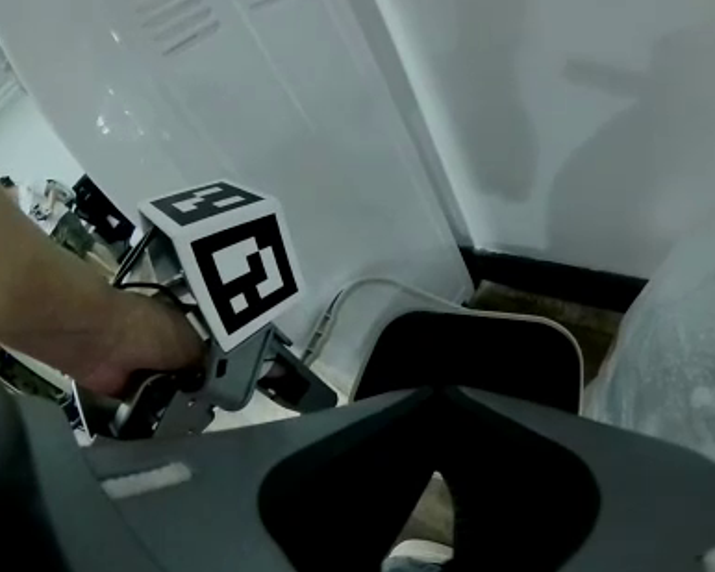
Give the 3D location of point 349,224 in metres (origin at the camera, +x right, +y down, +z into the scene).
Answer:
(-0.010, -0.065, 0.304)

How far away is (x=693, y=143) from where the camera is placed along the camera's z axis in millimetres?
105

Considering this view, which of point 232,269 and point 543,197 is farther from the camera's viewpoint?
point 543,197

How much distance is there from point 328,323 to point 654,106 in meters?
0.377

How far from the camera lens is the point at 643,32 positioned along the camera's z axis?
0.082 metres

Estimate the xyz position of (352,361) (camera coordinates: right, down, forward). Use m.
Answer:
(-0.008, 0.098, 0.368)

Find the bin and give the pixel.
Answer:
(469,356)

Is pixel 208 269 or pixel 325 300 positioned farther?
pixel 325 300

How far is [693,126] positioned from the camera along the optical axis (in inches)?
3.81

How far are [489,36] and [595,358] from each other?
0.470 metres

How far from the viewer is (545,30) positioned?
0.137 meters

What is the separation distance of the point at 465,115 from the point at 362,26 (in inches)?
5.86

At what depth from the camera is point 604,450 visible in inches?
1.84

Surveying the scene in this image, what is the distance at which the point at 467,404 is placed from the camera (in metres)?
0.090

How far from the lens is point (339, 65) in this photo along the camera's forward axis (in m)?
0.229

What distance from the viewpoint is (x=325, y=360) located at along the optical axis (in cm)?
34.2

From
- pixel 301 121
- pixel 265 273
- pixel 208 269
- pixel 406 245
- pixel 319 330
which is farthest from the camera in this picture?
pixel 406 245

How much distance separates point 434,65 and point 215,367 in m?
0.324
